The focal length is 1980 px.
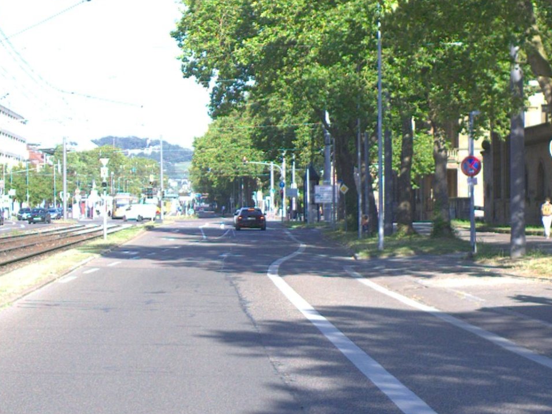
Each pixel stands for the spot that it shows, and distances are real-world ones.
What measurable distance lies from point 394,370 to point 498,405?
3024mm

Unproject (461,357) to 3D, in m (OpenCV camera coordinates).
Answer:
(1.95, 1.58, 21.02)

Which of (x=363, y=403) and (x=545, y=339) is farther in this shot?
(x=545, y=339)

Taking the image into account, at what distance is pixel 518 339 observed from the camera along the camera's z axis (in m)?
24.3

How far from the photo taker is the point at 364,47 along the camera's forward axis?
69.6 meters

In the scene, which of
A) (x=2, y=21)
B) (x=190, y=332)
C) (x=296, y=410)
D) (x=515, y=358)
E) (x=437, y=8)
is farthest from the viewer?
(x=2, y=21)

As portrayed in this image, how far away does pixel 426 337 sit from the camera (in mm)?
24067

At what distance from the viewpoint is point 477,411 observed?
1532cm

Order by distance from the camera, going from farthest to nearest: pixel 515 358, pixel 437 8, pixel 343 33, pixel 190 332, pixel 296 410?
pixel 343 33 > pixel 437 8 > pixel 190 332 > pixel 515 358 > pixel 296 410

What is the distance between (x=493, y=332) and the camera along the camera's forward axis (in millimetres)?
25558

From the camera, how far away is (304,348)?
21548 mm

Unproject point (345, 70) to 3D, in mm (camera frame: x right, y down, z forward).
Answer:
(2420, -4741, 69636)

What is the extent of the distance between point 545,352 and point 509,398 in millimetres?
5797

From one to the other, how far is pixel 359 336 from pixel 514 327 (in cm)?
364

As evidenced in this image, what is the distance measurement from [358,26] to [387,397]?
2122 inches

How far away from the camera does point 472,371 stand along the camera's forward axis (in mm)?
19217

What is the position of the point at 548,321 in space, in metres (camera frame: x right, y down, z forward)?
(3.71, 1.54, 27.15)

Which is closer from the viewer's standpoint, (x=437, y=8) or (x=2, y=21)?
(x=437, y=8)

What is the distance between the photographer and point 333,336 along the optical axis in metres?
23.7

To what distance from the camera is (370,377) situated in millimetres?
18084

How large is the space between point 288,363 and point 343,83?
50.2 metres

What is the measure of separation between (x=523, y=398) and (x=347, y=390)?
1465 mm

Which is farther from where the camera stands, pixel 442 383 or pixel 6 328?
pixel 6 328
